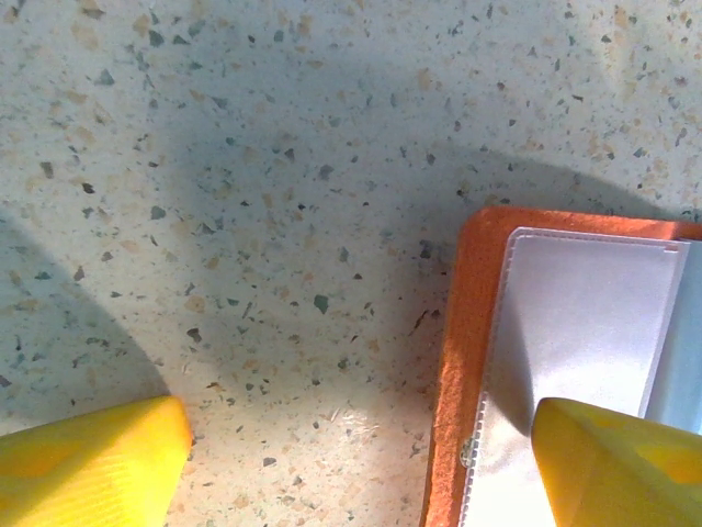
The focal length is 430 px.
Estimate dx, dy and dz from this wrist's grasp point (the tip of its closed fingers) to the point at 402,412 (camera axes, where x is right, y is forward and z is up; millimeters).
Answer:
(12, 14, -3)

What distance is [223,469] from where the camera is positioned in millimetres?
98

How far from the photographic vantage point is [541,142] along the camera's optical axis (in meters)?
0.102

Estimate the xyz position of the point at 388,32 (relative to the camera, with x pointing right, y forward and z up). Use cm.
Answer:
(0.8, 8.9, 4.8)

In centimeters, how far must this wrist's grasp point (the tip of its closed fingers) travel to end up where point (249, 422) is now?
2.5

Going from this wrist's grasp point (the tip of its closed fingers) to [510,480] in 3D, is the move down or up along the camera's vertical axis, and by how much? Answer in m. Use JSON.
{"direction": "down", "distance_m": 0.026}

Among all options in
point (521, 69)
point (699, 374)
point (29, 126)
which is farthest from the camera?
point (699, 374)

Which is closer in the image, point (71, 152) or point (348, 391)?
point (71, 152)

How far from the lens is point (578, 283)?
10.4 centimetres

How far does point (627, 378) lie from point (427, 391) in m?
0.058

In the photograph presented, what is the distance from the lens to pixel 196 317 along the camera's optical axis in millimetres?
90

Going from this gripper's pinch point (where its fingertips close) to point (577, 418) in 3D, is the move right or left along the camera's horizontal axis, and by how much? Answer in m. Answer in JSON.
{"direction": "right", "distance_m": 0.040}

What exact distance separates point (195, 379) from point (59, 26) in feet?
0.235

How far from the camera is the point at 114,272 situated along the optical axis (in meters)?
0.085

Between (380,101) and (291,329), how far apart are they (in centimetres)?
5.3

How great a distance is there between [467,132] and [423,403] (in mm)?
67

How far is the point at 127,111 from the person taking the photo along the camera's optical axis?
8.0 centimetres

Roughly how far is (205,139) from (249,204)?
0.015 meters

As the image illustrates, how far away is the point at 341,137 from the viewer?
9.1cm

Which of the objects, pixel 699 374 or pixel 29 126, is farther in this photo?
pixel 699 374

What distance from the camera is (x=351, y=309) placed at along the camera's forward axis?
0.323ft

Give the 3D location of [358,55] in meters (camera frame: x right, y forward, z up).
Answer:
(0.001, 0.088, 0.043)

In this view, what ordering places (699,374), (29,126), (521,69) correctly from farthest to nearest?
(699,374), (521,69), (29,126)

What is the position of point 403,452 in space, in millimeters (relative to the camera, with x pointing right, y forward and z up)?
(13, 109, -49)

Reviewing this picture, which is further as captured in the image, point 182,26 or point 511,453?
point 511,453

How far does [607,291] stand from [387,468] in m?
0.072

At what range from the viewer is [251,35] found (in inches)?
3.25
